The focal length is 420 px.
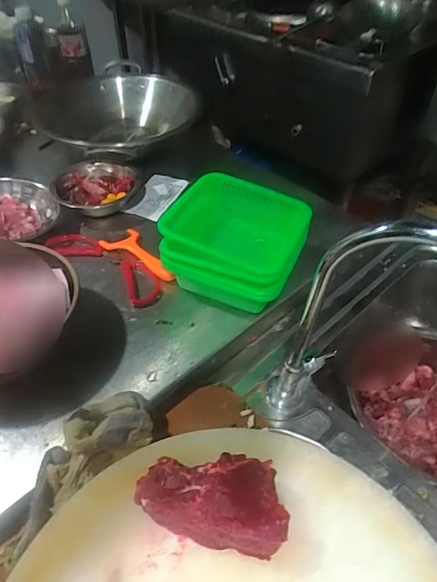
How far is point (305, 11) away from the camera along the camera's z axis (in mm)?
2041

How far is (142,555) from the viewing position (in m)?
0.39

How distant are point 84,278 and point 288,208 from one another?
347 mm

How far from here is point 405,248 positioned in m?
0.82

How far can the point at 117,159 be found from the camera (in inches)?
32.58

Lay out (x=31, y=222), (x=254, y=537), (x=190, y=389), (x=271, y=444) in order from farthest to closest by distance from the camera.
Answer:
(x=31, y=222) > (x=190, y=389) > (x=271, y=444) > (x=254, y=537)

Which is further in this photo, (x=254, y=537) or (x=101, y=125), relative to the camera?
(x=101, y=125)

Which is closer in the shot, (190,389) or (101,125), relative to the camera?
(190,389)

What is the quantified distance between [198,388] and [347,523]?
237mm

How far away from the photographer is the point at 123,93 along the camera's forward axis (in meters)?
1.10

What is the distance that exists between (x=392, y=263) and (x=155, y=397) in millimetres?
518

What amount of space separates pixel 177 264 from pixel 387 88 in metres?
1.43

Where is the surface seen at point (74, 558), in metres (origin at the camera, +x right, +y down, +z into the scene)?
(-0.130, 0.241, 0.380)

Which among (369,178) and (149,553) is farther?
(369,178)

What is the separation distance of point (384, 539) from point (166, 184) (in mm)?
694

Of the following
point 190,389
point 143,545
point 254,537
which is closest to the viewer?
point 254,537

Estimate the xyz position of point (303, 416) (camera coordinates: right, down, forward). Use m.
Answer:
(0.116, 0.170, 0.573)

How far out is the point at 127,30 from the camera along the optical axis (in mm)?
2472

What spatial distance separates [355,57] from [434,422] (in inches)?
62.94

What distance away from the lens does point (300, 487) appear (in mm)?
431

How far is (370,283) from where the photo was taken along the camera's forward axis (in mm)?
753

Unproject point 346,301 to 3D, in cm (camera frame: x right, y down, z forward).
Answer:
(22.0, 1.7, 72.2)

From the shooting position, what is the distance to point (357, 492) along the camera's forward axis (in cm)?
43.0
